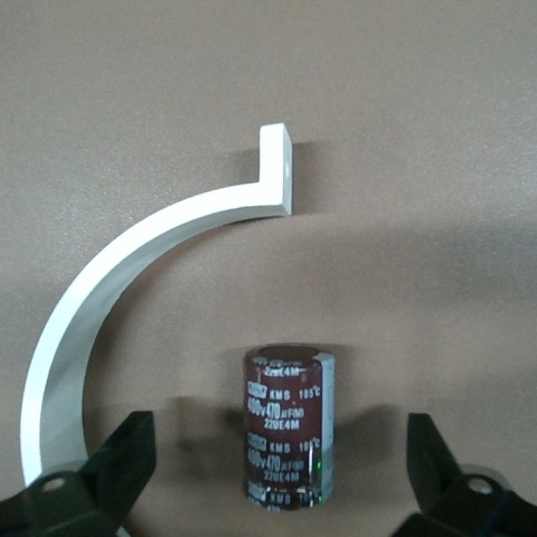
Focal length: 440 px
If I nudge the electrolytic capacitor closer to the curved bracket, which way does it travel in the photo, left or right?
Left

Pulling the curved bracket toward the side edge of the photo it's farthest from: left or right?
Right

